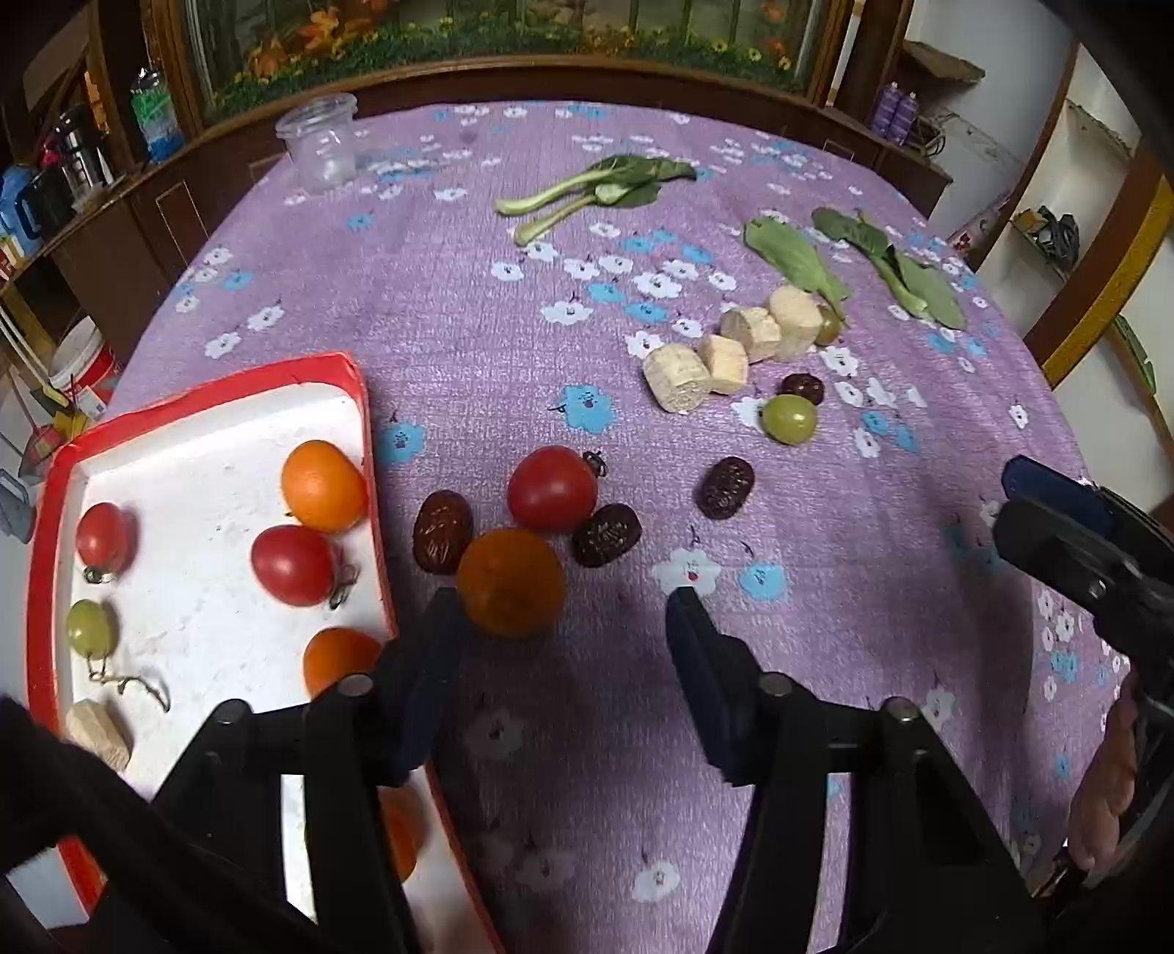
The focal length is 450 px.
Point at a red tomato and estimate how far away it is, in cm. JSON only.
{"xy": [551, 489], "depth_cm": 15.6}
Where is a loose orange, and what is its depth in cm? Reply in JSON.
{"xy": [511, 580], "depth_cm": 13.6}
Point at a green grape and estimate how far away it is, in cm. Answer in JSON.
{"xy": [789, 419], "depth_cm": 18.9}
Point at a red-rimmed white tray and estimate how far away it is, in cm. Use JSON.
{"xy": [221, 397], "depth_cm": 16.6}
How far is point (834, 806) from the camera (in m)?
0.122
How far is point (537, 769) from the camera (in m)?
0.131
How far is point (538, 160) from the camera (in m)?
0.340
